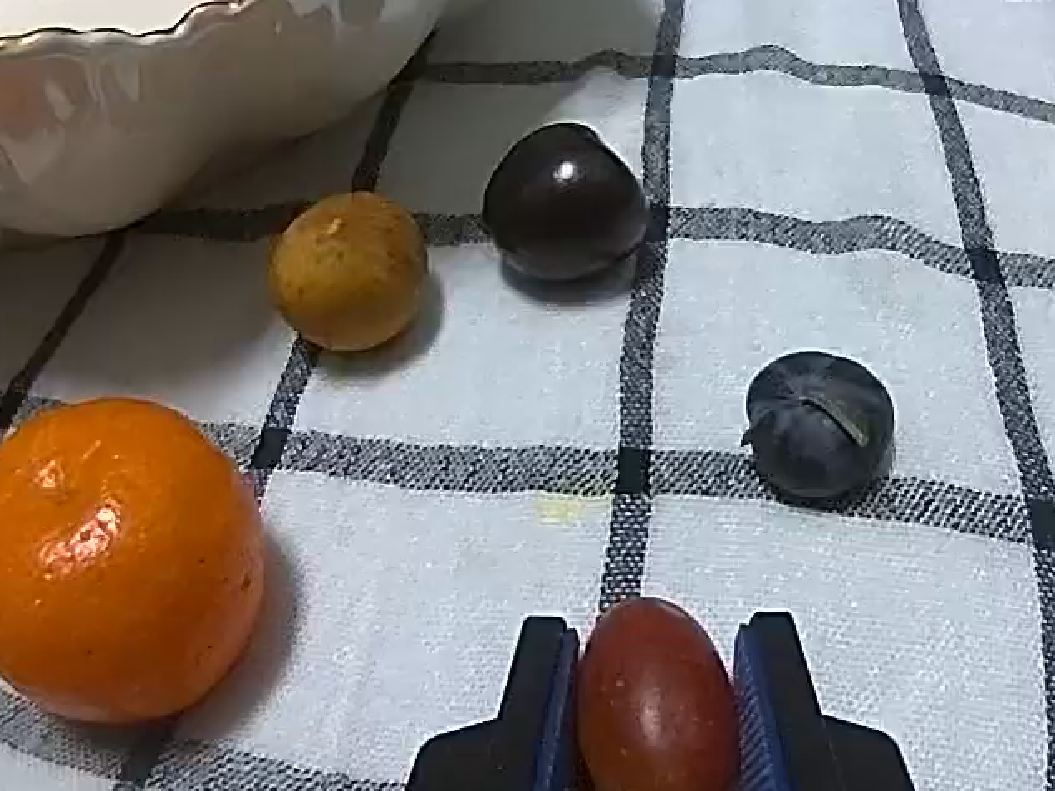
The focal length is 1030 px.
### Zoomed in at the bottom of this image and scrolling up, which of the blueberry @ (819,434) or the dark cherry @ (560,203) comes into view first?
The blueberry

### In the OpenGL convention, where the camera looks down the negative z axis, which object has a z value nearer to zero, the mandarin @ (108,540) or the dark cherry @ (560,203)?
The mandarin

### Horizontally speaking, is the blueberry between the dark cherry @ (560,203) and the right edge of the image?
Yes

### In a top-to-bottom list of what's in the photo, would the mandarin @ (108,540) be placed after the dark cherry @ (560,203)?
Yes

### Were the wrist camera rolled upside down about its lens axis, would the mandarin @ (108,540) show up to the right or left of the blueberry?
Right

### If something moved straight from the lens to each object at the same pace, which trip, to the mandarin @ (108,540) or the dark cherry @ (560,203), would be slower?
The dark cherry

